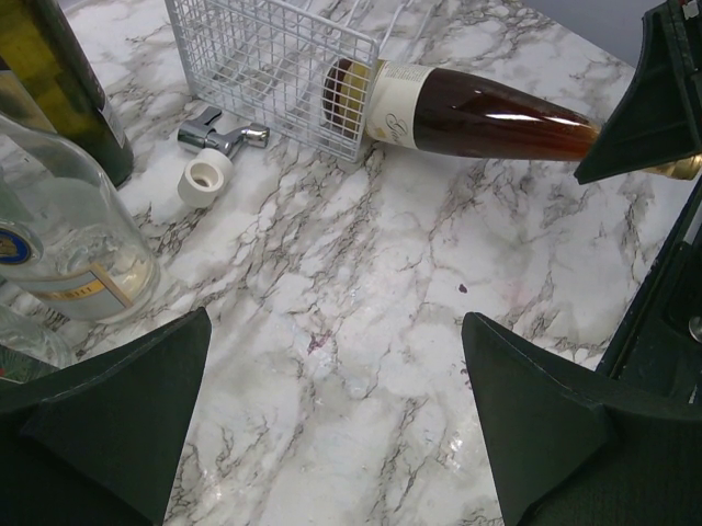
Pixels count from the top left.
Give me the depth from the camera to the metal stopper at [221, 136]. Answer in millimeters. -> 432 millimeters.
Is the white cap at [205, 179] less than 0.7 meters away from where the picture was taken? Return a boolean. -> True
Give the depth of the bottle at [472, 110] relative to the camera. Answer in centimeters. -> 36.1 centimeters.
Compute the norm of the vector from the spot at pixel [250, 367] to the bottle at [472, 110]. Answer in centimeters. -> 28.5 centimeters.
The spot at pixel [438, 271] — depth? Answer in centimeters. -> 41.9 centimeters.
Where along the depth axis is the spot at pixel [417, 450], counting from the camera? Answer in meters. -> 0.346 meters.
